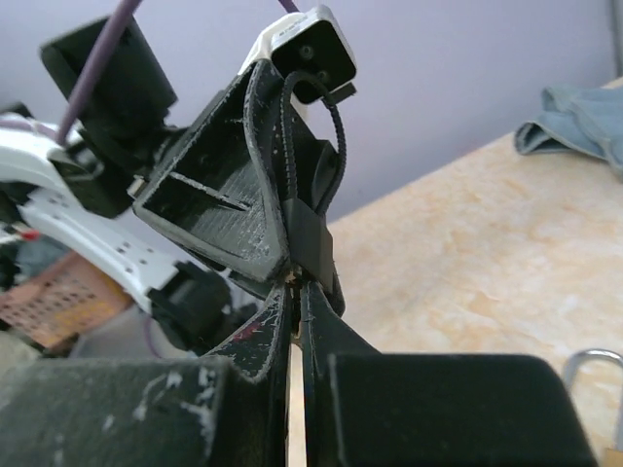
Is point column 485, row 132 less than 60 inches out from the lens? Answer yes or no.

Yes

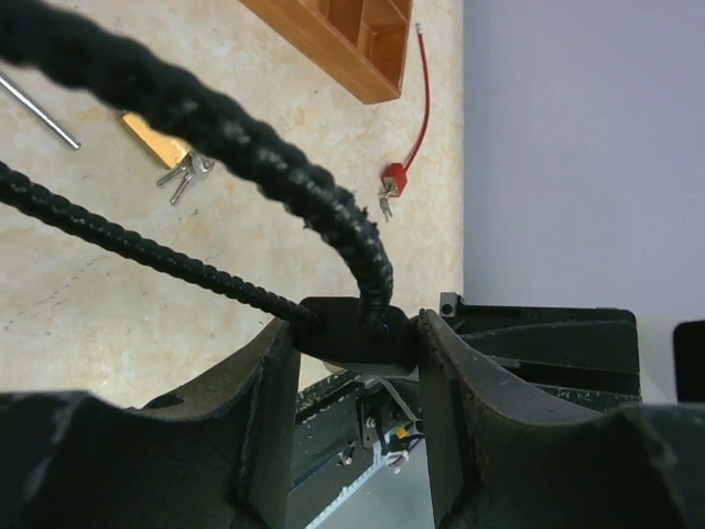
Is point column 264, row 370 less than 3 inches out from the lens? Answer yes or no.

No

